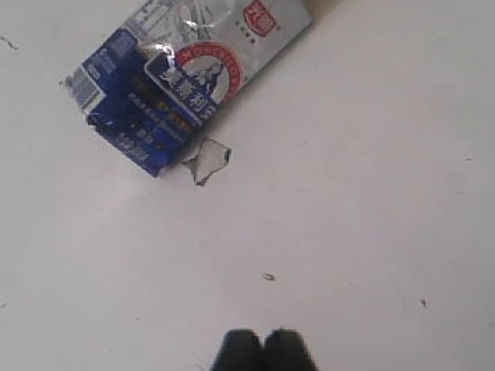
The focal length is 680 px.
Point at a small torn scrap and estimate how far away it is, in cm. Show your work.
Position in the image: (214, 158)
Endpoints: (192, 175), (222, 144)
Size in the image = sqrt((222 - 192)^2 + (175 - 144)^2) = 43 px
Actual size: about 1.8 cm
Distance = focal length * actual size / size in the image = 680 * 1.8 / 43 = 28.5 cm
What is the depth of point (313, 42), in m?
0.291
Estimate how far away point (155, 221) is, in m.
0.287
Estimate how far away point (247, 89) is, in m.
0.297
